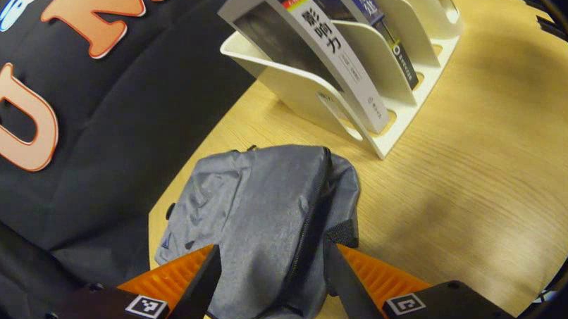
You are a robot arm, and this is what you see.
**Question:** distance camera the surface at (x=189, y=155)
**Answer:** 66.0 centimetres

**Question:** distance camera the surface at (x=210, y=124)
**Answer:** 64.9 centimetres

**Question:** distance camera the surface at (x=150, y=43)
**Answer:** 42.8 centimetres

